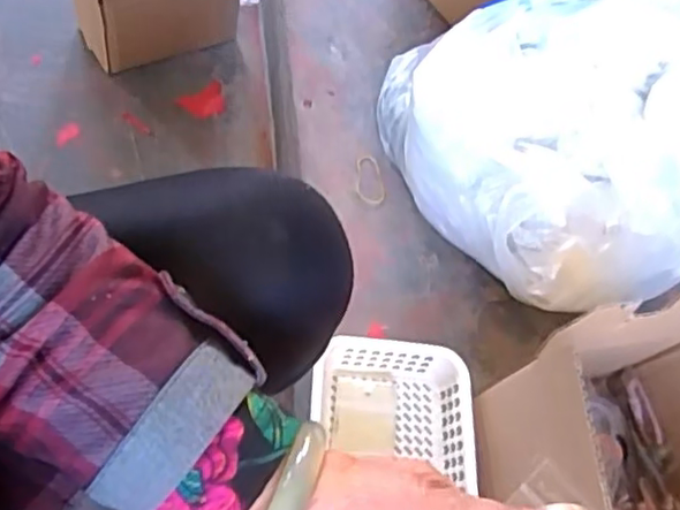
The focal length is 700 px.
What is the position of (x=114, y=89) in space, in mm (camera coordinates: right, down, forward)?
(-316, -232, 931)

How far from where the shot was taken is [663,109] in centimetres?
66.6

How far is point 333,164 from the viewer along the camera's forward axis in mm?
734

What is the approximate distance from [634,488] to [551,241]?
0.197 meters

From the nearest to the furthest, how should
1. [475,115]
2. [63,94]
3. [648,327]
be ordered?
1. [648,327]
2. [475,115]
3. [63,94]

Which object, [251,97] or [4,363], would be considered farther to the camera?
[251,97]

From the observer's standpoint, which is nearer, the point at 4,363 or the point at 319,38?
the point at 4,363

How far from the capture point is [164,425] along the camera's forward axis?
29.4 centimetres

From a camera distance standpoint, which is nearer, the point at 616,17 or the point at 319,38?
the point at 616,17

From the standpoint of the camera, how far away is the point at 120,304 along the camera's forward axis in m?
0.313

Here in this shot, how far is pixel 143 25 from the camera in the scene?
884 mm

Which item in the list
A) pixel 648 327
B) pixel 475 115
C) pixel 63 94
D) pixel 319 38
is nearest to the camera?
pixel 648 327

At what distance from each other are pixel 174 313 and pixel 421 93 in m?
0.382

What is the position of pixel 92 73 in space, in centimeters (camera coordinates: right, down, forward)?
(-35.2, -25.9, 94.1)

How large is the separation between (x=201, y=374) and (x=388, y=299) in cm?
39.7

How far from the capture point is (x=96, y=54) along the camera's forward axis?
921mm

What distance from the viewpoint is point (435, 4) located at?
82.1cm

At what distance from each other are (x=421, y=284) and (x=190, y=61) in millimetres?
501

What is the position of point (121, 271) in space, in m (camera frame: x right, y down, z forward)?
(-0.105, 0.007, 0.326)

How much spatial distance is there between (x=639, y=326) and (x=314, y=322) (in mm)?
226

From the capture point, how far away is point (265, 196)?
392 millimetres

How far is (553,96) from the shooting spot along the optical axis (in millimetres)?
656

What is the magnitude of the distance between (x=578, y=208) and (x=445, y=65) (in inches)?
6.71
